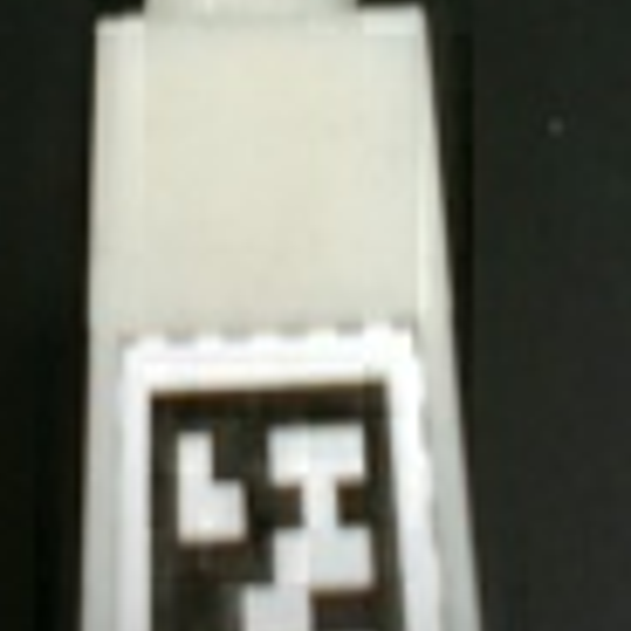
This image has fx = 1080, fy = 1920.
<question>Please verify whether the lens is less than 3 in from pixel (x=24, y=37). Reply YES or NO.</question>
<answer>NO.</answer>
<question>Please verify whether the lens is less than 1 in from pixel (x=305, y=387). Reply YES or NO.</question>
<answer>NO.</answer>
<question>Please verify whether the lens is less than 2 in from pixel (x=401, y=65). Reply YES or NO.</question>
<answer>NO.</answer>
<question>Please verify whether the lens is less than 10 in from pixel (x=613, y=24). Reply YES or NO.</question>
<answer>YES.</answer>
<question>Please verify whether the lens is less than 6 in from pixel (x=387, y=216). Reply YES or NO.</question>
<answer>YES.</answer>
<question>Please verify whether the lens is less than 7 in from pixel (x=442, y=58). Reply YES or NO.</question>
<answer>YES.</answer>
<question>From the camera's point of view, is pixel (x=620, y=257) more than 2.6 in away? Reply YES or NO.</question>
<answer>YES.</answer>
